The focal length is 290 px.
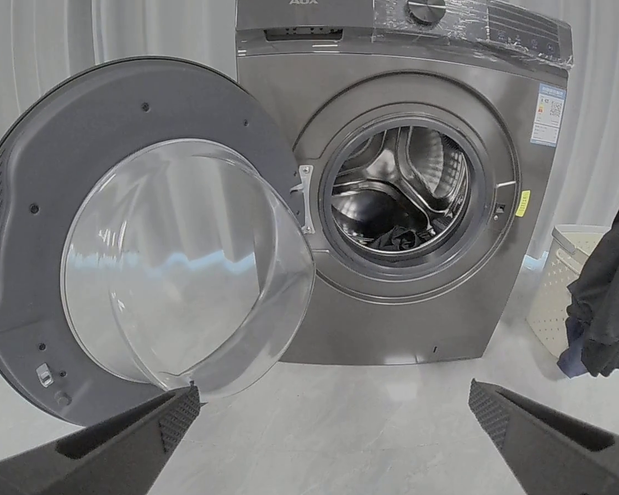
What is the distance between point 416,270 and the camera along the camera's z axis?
57.2 centimetres

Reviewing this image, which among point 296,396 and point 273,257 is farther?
point 296,396

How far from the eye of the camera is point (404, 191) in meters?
0.78

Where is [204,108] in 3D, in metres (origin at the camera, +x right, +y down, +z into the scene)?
(-0.112, -0.147, 0.278)

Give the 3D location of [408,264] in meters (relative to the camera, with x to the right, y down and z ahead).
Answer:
(0.211, 0.036, 0.589)

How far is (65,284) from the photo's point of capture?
206 mm

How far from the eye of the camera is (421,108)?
1.398 feet

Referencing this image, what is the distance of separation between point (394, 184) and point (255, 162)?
517 millimetres

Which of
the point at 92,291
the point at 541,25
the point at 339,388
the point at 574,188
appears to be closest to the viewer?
the point at 92,291

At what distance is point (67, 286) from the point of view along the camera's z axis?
208 mm

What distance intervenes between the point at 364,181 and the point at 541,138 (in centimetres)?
46.0

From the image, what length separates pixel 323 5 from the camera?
1.138 feet

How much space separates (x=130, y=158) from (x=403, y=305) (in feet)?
1.87

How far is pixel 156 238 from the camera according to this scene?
0.27m

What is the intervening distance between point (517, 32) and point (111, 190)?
601 mm

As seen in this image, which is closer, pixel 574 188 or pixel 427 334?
pixel 427 334

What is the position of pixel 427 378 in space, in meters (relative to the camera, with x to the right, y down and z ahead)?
(0.308, 0.349, 0.683)

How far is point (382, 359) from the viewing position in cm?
70.7

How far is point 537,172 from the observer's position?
0.44m

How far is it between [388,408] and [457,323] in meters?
0.27

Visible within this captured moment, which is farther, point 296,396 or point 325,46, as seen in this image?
point 296,396

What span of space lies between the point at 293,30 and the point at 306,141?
0.18 m

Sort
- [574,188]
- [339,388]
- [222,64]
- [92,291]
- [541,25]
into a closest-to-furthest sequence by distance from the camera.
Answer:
[92,291]
[541,25]
[339,388]
[222,64]
[574,188]
